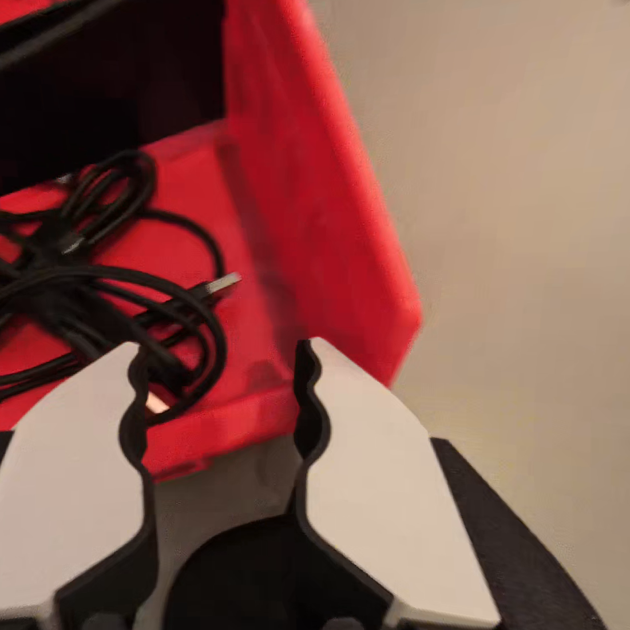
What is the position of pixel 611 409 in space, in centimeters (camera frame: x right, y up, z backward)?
(11.4, -4.0, -20.7)

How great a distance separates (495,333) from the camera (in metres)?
0.214

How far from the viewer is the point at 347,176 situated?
118 mm

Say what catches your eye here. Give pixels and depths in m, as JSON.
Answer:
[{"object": "red bin", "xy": [303, 76], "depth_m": 0.129}, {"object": "grey table", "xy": [570, 243], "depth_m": 0.227}]

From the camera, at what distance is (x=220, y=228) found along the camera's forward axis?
21.8 centimetres

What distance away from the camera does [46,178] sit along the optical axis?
213 millimetres

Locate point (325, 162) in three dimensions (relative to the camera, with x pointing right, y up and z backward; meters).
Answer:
(0.000, 0.039, -0.130)

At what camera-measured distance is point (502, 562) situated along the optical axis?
0.071m

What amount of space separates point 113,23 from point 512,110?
0.175 m

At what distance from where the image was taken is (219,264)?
209 millimetres

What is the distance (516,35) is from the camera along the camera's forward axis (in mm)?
255

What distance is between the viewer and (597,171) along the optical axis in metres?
0.237

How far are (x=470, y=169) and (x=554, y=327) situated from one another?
0.079 m
